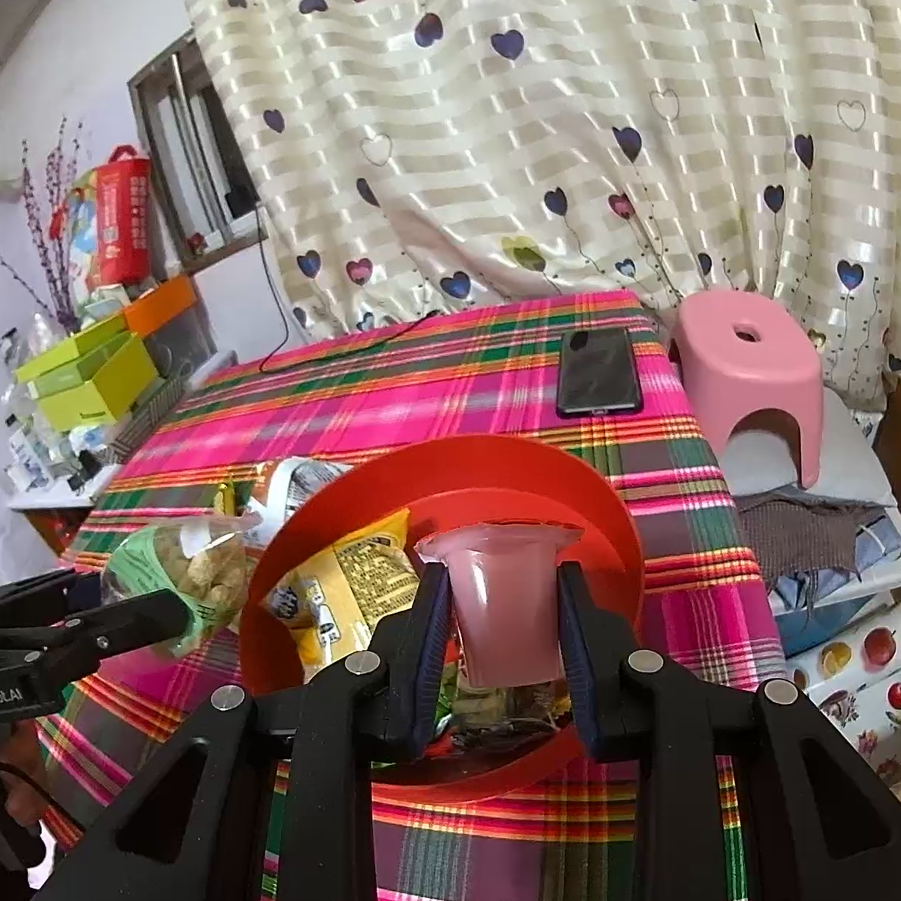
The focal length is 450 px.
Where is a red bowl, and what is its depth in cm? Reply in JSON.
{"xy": [462, 479], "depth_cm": 31.7}
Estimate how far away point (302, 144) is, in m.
0.574
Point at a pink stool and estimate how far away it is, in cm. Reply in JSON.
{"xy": [748, 357], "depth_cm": 49.9}
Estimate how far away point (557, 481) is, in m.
0.281
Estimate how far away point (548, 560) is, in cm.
11.3
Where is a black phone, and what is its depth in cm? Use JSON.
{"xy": [596, 363], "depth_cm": 43.1}
